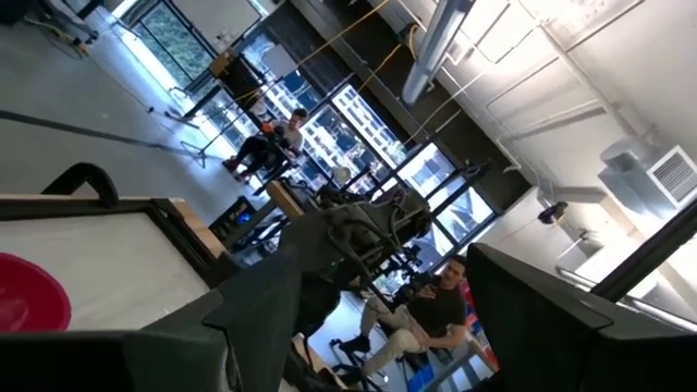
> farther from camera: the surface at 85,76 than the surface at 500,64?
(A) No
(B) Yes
(A) No
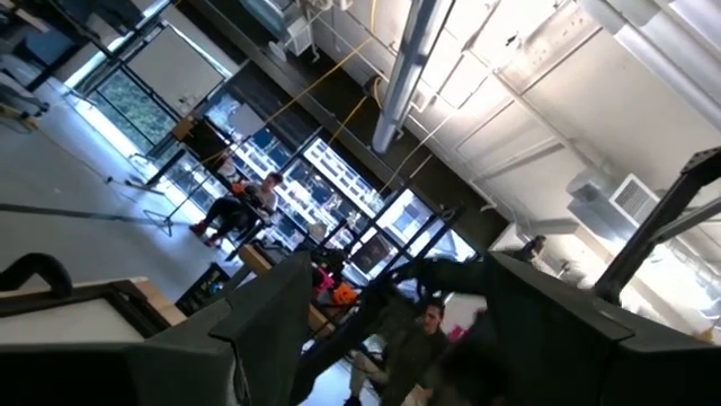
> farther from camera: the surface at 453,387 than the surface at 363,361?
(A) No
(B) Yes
(A) No
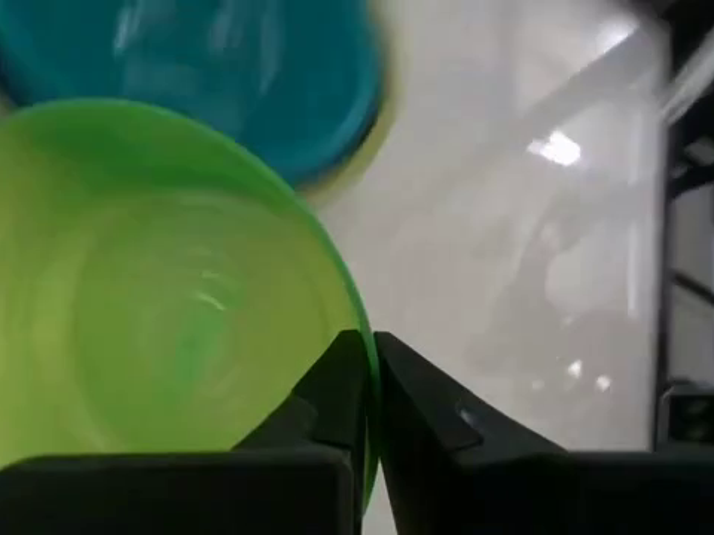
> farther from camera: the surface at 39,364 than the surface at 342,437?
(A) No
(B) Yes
(B) Yes
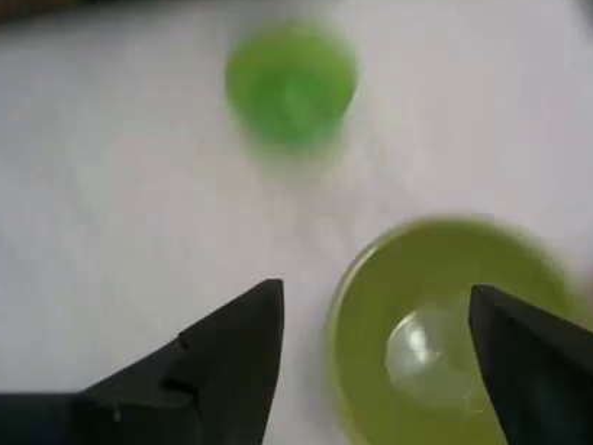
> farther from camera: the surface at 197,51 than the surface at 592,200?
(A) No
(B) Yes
(B) Yes
